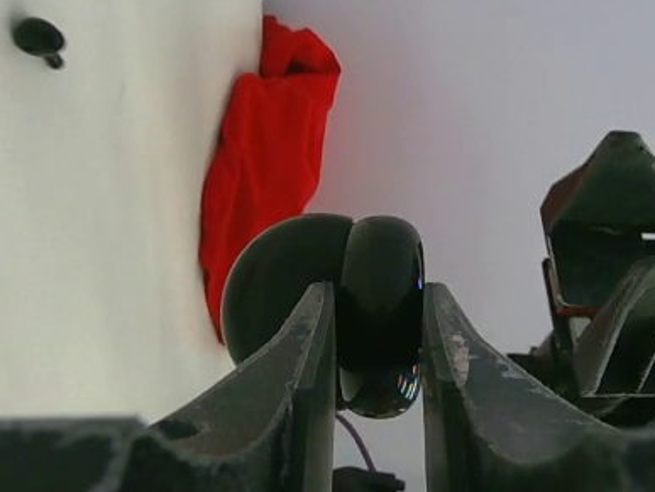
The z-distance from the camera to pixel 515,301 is 82 centimeters.
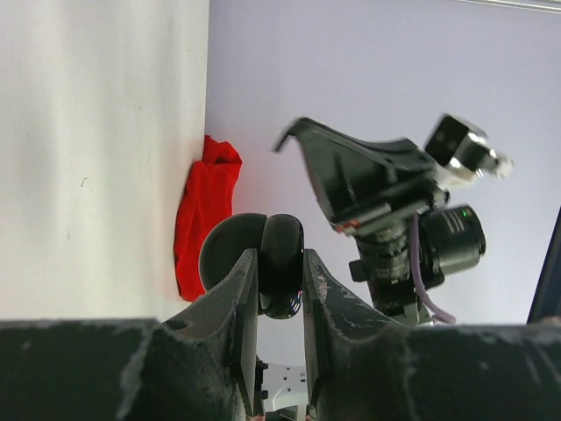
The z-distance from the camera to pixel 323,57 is 75 centimeters.
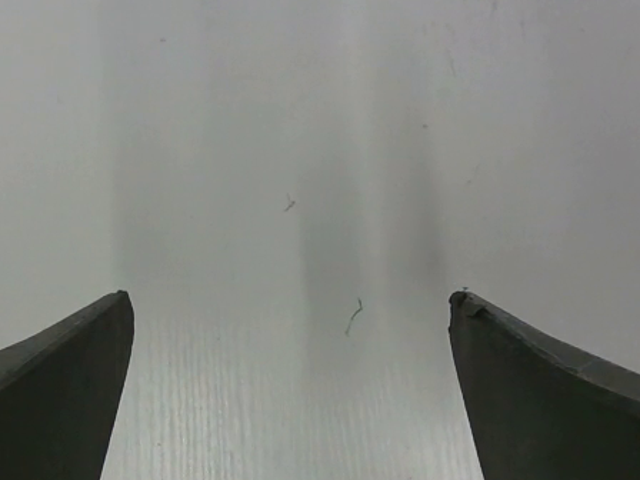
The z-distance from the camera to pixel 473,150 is 25 centimeters.
